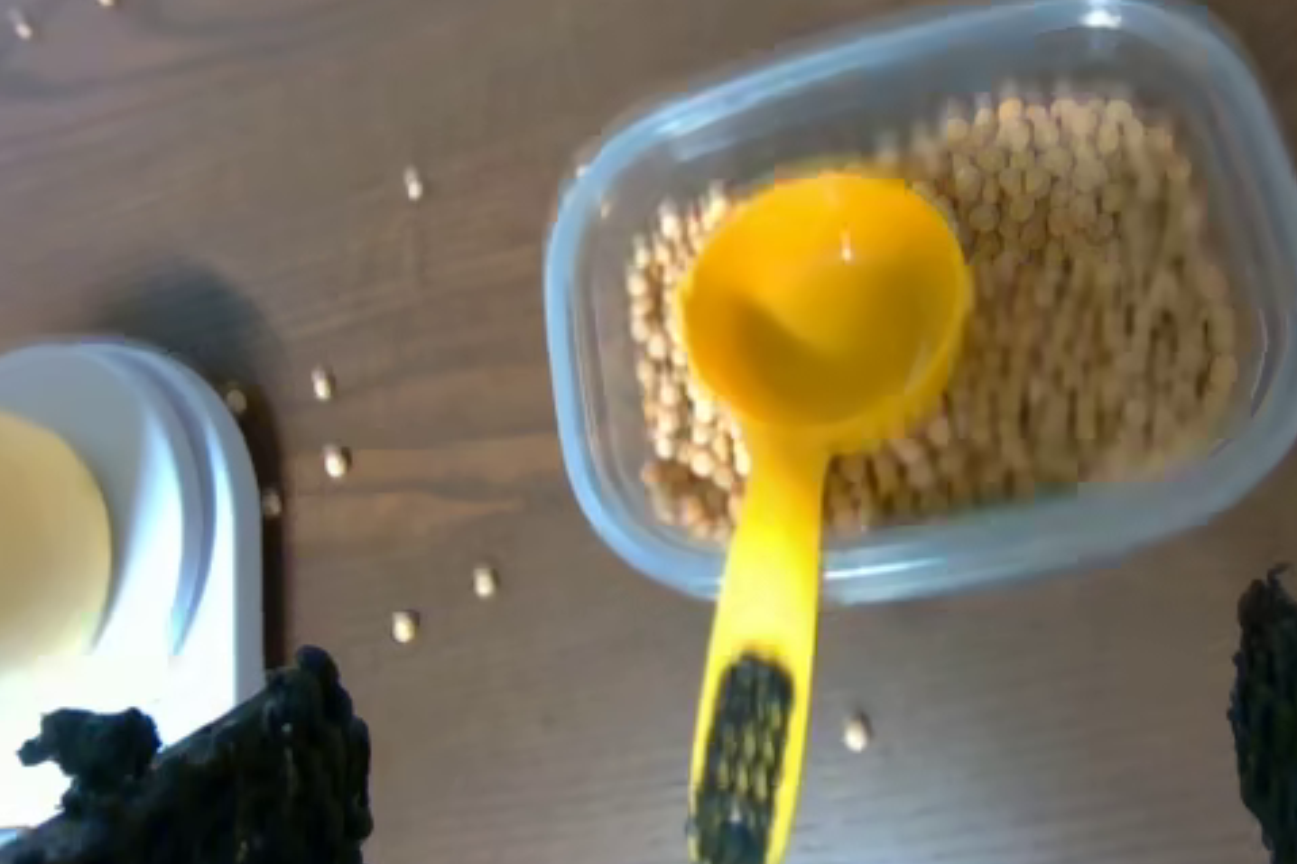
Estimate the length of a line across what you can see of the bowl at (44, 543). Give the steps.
Physical span ≈ 9.1 cm
Edge pixels: (9, 415), (9, 732)
Span in pixels = 732 - 415 = 317 px
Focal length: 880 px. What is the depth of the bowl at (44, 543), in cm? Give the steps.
Distance = focal length × physical span / span in pixels = 880 × 9.1 / 317 = 25.3 cm
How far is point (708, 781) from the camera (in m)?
0.17
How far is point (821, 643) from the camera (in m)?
0.25
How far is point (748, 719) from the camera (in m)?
0.17
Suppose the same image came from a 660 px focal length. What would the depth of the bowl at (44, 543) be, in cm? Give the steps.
Distance = focal length × physical span / span in pixels = 660 × 9.1 / 317 = 18.9 cm
